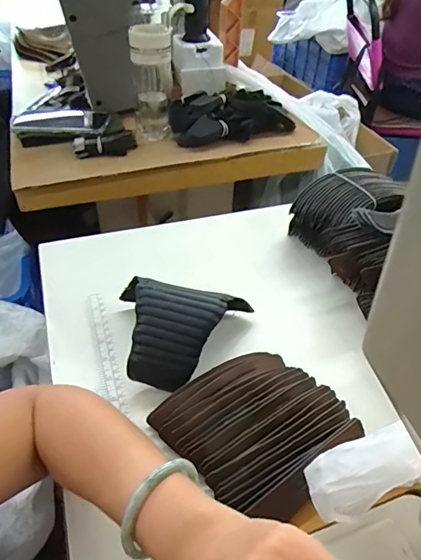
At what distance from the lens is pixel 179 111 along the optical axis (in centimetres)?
75.2

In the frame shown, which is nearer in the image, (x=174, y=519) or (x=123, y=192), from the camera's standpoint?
(x=174, y=519)

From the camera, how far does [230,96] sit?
0.779m

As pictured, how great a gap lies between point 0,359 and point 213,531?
0.514 metres

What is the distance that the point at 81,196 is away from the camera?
0.711m

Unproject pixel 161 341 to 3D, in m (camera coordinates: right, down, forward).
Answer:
(-0.049, 0.061, 0.437)

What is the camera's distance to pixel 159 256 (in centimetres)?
68.5

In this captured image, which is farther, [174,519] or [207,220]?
[207,220]

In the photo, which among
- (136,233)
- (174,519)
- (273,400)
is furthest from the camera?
(136,233)

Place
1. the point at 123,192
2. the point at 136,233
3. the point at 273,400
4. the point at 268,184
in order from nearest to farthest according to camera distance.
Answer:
the point at 273,400 < the point at 136,233 < the point at 123,192 < the point at 268,184

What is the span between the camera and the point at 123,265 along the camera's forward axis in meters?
0.684

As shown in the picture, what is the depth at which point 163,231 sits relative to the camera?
652 mm

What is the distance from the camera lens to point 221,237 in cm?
68.7

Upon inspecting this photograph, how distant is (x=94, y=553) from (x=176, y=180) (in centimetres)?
55.8

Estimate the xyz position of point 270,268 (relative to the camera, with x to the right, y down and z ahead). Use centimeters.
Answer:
(8.1, -1.5, 58.7)

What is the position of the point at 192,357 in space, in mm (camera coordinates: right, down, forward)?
(-18, 77, 441)

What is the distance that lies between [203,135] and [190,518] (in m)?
0.634

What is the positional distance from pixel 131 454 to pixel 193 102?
631 mm

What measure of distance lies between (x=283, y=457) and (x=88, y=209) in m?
0.688

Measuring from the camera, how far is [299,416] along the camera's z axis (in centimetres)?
39.4

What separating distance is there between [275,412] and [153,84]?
590 mm

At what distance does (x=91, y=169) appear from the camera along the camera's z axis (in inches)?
27.10

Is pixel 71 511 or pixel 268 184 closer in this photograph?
pixel 71 511
